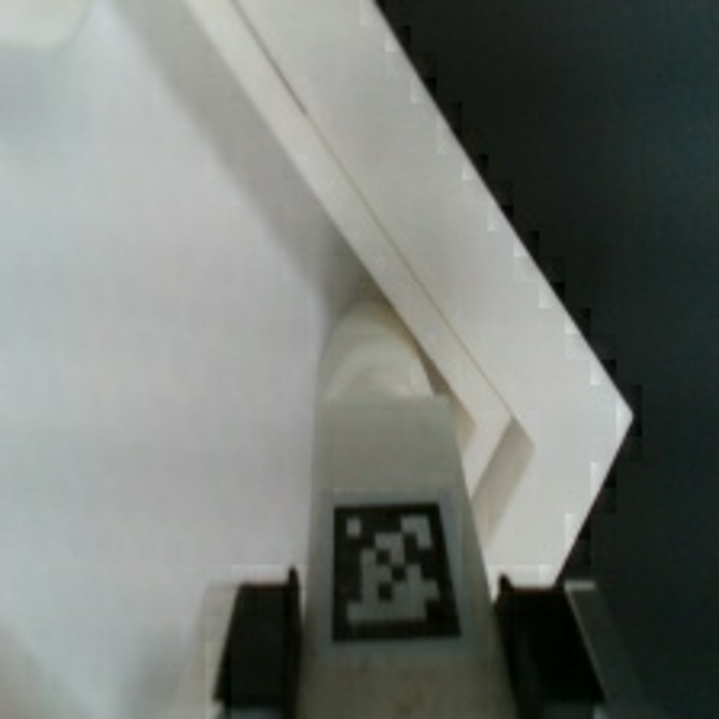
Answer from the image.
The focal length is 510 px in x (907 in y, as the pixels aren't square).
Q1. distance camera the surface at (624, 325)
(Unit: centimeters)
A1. 16.1 cm

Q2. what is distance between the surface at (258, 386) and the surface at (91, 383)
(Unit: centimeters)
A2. 4.8 cm

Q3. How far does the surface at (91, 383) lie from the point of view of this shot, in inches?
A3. 5.8 in

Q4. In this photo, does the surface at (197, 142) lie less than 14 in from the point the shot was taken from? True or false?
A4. true

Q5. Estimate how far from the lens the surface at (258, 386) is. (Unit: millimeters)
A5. 152 mm

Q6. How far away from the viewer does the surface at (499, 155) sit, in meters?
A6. 0.150 m

